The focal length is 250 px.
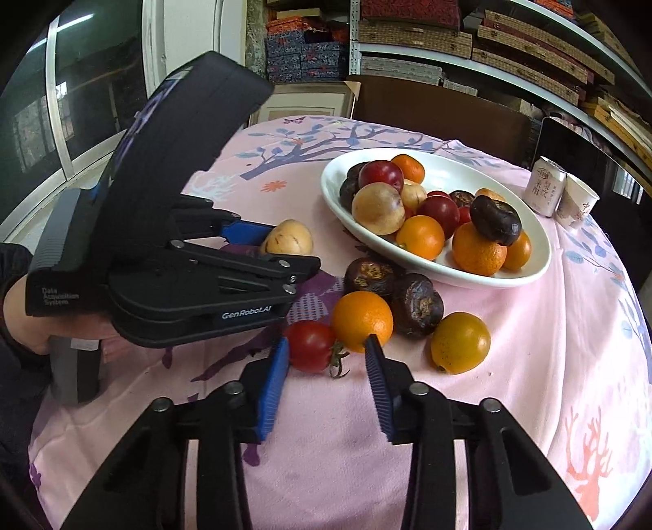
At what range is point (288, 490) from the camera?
0.296 ft

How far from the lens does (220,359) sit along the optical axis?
14.2 centimetres

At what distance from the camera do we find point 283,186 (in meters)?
0.291

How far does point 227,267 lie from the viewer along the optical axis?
0.364 ft

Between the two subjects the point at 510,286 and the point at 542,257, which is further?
the point at 542,257

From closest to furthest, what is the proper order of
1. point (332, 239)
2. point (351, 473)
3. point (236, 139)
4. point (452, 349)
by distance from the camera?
point (351, 473) < point (452, 349) < point (332, 239) < point (236, 139)

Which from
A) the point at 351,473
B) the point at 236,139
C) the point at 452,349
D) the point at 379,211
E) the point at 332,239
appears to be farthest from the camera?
the point at 236,139

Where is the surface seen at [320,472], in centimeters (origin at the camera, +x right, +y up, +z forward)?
(-0.3, -9.7, 9.8)

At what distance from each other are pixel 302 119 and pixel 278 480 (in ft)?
2.315

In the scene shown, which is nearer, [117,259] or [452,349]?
[117,259]

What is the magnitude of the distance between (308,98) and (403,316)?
132.1 cm

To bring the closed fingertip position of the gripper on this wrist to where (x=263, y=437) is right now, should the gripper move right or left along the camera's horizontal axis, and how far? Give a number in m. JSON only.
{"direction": "left", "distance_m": 0.021}

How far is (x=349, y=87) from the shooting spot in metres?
0.941

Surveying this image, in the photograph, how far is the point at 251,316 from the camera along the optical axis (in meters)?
0.107

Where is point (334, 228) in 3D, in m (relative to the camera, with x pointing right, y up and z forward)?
(0.006, 0.046, 0.230)

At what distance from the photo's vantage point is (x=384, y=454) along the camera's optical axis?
104mm

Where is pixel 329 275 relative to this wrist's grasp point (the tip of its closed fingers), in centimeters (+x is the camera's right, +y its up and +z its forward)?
(0.0, 3.9, 6.3)

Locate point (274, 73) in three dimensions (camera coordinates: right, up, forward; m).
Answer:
(-0.332, 1.266, 1.143)

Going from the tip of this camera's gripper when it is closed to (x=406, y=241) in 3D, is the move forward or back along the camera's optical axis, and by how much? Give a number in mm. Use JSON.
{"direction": "forward", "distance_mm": 42}

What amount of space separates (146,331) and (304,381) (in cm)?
9.1

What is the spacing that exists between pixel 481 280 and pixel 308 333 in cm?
11.4

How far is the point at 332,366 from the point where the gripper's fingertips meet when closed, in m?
0.019

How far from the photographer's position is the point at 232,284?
10.4 cm

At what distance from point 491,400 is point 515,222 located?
0.419ft

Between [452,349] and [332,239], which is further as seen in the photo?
[332,239]

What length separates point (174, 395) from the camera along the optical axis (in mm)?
120

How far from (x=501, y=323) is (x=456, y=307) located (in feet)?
0.134
